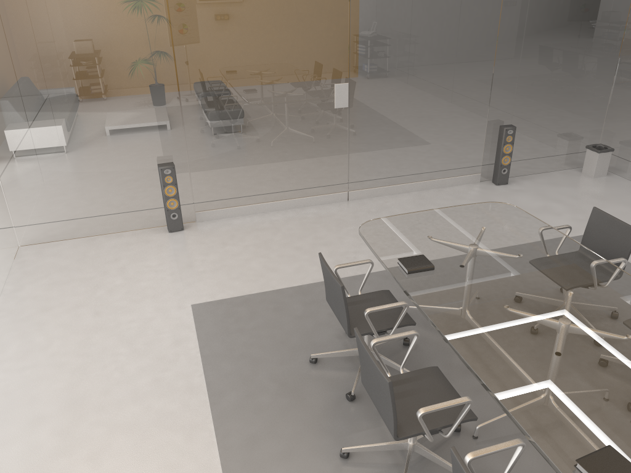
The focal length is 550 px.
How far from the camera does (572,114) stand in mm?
6659

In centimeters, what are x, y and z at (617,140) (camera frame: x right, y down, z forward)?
(371, -118, 671)

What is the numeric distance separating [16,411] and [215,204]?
289 centimetres

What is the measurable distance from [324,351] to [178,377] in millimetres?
1007

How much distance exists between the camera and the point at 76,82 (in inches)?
193

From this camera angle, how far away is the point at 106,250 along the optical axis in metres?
5.26

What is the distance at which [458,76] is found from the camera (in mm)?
5966

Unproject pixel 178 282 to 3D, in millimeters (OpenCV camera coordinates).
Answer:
(-1181, 401, 4709)

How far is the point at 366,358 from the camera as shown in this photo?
265 centimetres

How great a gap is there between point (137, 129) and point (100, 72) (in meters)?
0.59

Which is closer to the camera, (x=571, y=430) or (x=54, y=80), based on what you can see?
(x=571, y=430)

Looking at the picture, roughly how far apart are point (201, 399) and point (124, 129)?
9.50ft

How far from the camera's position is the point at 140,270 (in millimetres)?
4918

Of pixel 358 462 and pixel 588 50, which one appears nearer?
pixel 358 462

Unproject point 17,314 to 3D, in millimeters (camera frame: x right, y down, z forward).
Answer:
(-2362, 618, 4332)

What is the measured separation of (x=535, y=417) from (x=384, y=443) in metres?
0.93

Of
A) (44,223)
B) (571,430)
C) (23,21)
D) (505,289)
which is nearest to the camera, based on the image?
(571,430)

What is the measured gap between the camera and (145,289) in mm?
4632

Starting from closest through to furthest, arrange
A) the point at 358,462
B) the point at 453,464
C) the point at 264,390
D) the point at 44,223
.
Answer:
the point at 453,464, the point at 358,462, the point at 264,390, the point at 44,223

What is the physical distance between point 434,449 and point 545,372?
86 cm

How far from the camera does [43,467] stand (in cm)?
301

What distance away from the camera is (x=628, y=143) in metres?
6.57

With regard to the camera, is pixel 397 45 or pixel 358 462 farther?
pixel 397 45
